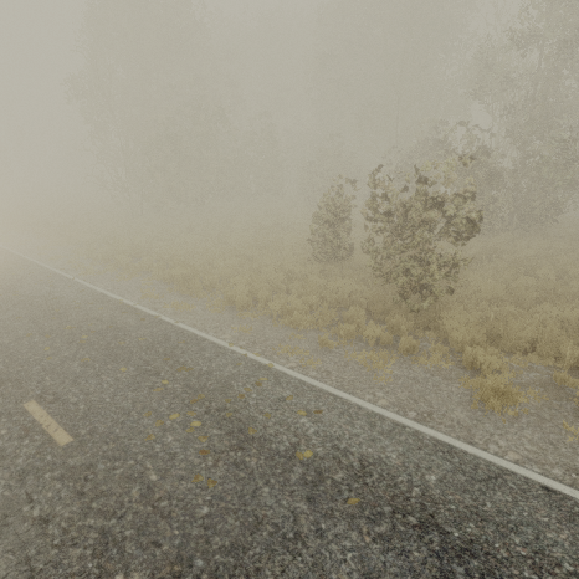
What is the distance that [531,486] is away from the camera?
4.91 meters

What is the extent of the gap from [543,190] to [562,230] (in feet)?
7.60

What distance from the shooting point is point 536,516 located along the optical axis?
4.47m

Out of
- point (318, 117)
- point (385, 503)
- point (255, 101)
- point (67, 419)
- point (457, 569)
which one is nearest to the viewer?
point (457, 569)

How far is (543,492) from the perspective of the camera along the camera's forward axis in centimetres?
482

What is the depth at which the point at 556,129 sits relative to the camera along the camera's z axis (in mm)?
16986

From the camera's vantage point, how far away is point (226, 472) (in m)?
4.95

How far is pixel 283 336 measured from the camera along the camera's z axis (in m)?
9.26

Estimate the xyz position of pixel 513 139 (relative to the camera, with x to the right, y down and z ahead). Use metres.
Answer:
(9.79, -6.52, 18.07)

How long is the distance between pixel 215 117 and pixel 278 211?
22.3 feet

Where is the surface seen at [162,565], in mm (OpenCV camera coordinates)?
(-1266, 2742, 3787)

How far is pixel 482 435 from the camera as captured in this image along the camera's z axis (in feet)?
19.8

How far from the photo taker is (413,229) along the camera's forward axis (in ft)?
31.2

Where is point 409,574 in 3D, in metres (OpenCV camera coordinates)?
(1.15, 2.75, 3.76)

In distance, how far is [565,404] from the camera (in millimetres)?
6779

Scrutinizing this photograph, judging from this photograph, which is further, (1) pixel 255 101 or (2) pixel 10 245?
(1) pixel 255 101

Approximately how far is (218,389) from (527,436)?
16.1 feet

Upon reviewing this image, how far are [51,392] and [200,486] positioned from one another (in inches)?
142

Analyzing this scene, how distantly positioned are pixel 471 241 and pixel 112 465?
51.2 ft

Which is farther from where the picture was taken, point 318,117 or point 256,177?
point 318,117

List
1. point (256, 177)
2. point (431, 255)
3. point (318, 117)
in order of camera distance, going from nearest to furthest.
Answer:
point (431, 255) < point (256, 177) < point (318, 117)

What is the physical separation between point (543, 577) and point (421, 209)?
690cm
